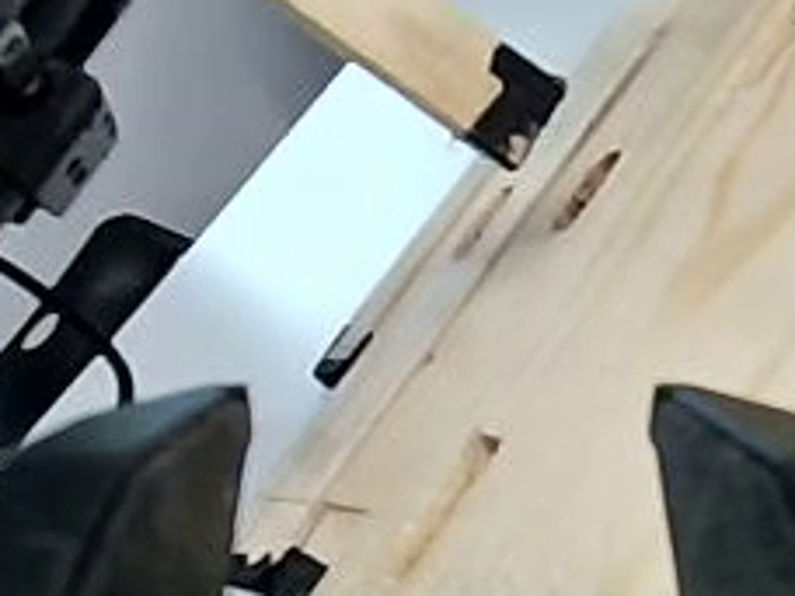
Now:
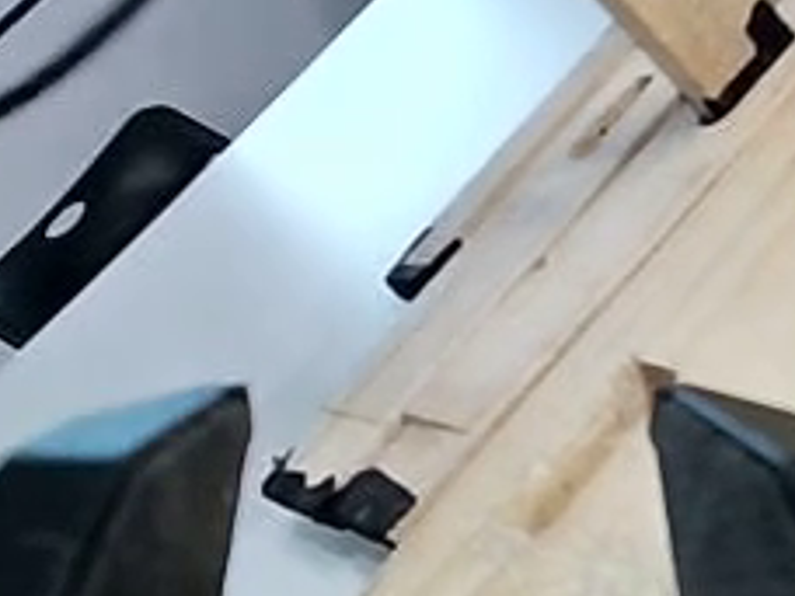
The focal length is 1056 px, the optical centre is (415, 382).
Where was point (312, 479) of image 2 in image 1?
[252, 557]
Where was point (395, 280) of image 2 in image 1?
[320, 372]
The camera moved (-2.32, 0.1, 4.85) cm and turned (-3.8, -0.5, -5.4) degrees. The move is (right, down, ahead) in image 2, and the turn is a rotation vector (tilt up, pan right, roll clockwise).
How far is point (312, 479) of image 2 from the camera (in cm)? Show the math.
In image 1: (252, 557)
Lens distortion: small
Without the rotation = (252, 557) rotated by (3.8, 0.5, 5.4) degrees = (250, 470)
Parallax in x = 250 - 312 = -62 px
Pixels from centre = 250 - 415 = -165 px
Depth = (focal length * move right - pixels from centre * move ahead) / parallax = (1056 * (-2.32) - (-165) * 4.85) / (-62) = (-2449.92 - (-800.25)) / (-62) = -1649.67 / (-62) = 26.6 cm
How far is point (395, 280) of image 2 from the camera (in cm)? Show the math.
In image 1: (320, 372)
Lens distortion: small
Without the rotation = (320, 372) rotated by (3.8, 0.5, 5.4) degrees = (334, 293)
Parallax in x = 334 - 395 = -61 px
Pixels from centre = 334 - 415 = -81 px
Depth = (focal length * move right - pixels from centre * move ahead) / parallax = (1056 * (-2.32) - (-81) * 4.85) / (-61) = (-2449.92 - (-392.85)) / (-61) = -2057.07 / (-61) = 33.7 cm
